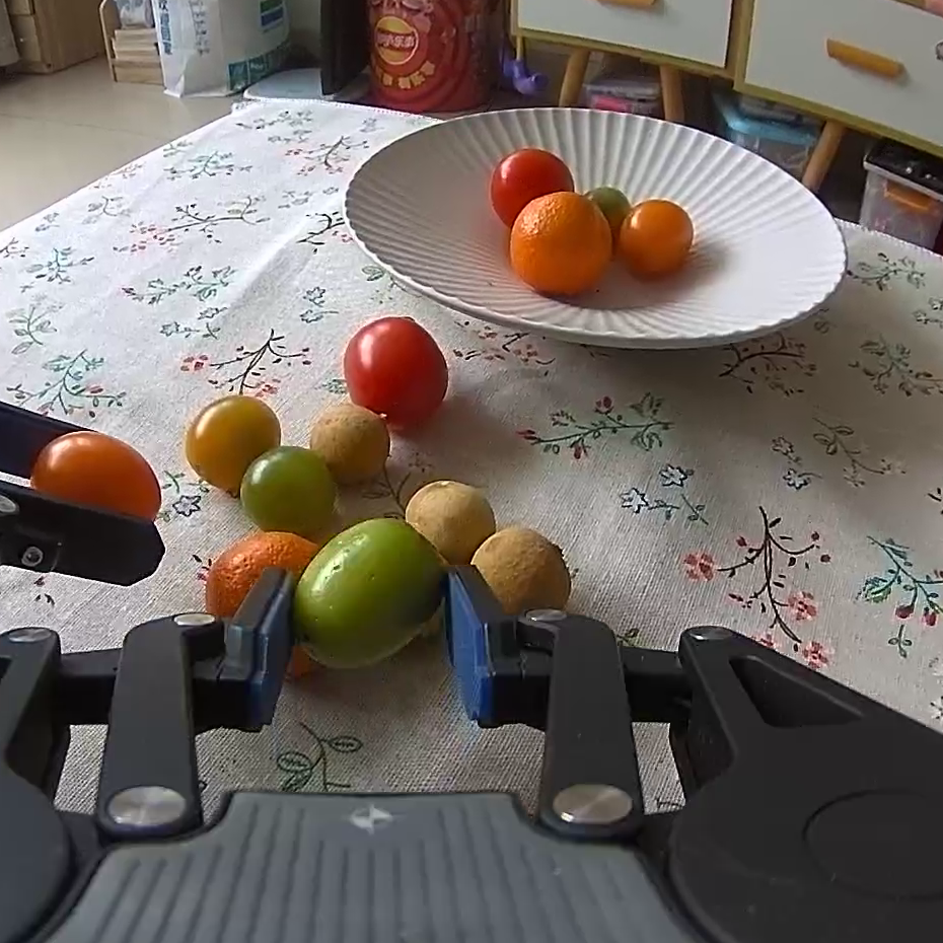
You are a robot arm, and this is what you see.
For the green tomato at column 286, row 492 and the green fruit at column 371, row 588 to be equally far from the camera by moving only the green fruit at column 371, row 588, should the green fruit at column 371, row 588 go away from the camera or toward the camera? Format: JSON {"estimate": "away from the camera"}
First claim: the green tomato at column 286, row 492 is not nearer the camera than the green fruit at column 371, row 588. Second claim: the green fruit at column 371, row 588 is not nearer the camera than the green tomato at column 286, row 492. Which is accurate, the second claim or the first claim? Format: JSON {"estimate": "the first claim"}
